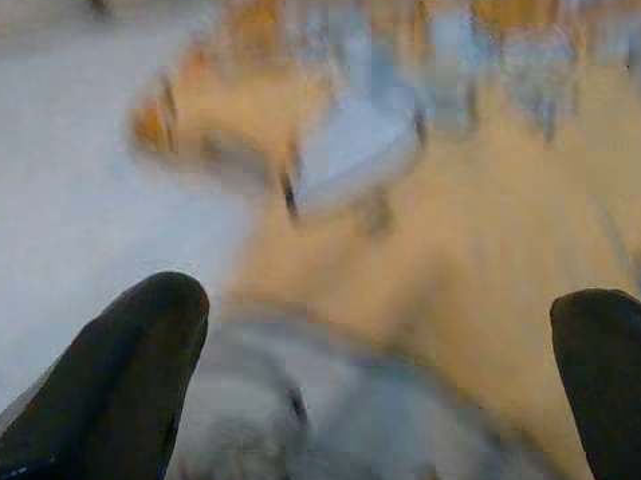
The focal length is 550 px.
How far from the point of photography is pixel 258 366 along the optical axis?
1.019 ft

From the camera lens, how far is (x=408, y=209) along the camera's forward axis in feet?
1.085

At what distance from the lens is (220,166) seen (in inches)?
18.85

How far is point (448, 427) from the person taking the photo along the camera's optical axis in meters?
0.294

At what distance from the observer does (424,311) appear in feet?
0.989

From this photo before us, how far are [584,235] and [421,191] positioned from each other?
0.097 metres

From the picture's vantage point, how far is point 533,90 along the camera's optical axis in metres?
0.518

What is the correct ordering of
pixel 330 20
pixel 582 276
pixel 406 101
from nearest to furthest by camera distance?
pixel 582 276, pixel 406 101, pixel 330 20

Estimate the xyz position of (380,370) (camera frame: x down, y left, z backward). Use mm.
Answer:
(74, -34, -303)

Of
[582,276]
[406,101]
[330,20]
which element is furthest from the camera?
[330,20]

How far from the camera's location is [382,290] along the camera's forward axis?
311 millimetres

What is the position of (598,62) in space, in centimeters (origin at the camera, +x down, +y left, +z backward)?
(-18.3, -28.8, -56.2)

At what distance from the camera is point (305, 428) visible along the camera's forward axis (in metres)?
0.304

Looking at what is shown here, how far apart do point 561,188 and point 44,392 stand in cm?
32.5

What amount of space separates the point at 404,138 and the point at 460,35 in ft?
1.405

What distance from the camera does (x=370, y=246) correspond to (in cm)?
32.3

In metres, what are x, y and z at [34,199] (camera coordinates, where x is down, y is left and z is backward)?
(-0.038, 0.270, -0.523)

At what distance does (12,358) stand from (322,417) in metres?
0.209

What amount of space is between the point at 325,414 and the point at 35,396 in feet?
0.834

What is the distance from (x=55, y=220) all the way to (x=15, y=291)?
0.308 ft

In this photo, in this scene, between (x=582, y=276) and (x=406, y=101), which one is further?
(x=406, y=101)

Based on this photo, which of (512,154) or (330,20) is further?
(330,20)

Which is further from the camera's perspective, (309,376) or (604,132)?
(604,132)
